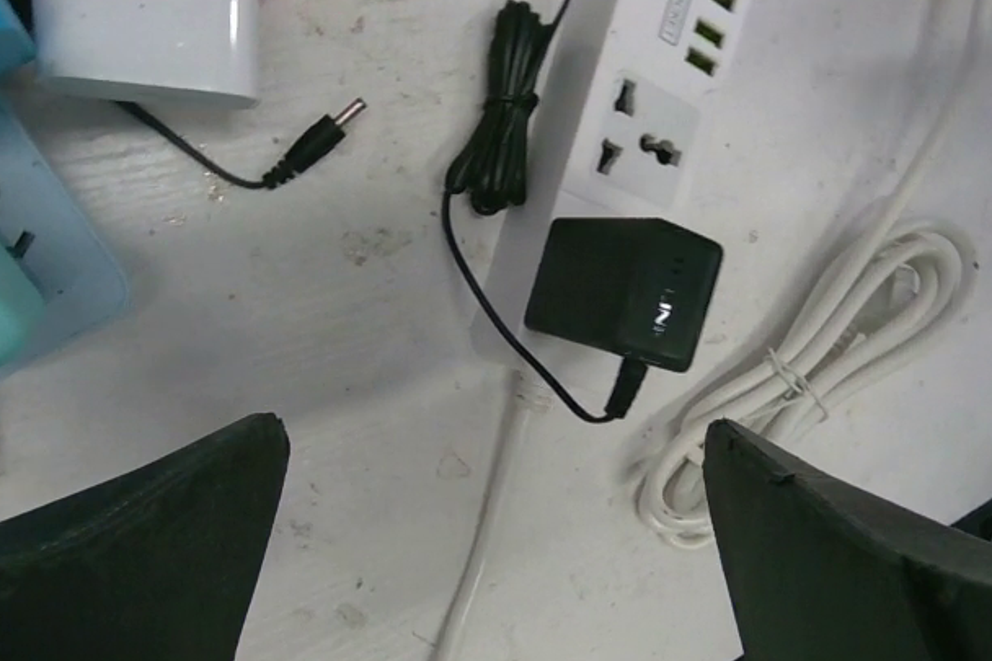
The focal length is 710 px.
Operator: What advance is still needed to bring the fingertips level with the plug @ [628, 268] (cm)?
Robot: 4.4
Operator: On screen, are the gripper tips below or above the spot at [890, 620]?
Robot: above
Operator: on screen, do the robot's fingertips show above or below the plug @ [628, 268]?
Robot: below
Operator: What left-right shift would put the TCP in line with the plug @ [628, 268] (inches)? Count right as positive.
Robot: 1.3
